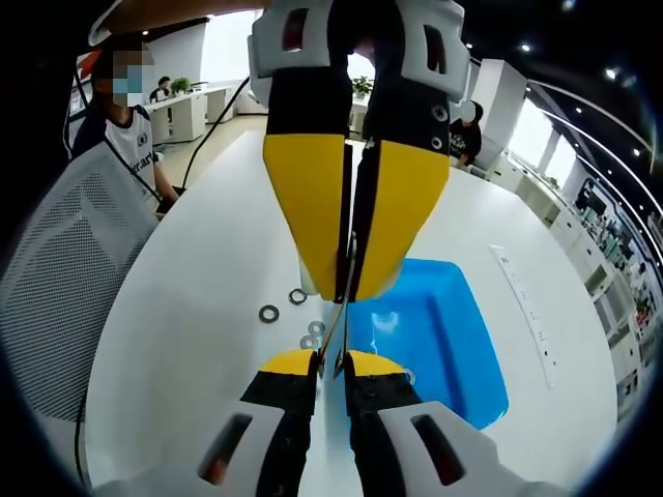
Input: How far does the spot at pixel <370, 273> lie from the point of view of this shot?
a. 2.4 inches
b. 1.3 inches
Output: a
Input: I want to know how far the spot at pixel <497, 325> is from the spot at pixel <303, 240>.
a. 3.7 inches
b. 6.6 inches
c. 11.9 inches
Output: c
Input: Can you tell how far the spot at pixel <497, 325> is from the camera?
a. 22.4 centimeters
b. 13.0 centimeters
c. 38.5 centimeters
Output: a
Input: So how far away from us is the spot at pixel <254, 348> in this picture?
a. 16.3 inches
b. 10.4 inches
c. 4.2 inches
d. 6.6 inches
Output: d
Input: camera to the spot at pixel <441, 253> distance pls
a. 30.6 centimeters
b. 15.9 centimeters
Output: a
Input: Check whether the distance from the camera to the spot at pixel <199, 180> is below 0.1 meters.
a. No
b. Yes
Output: a
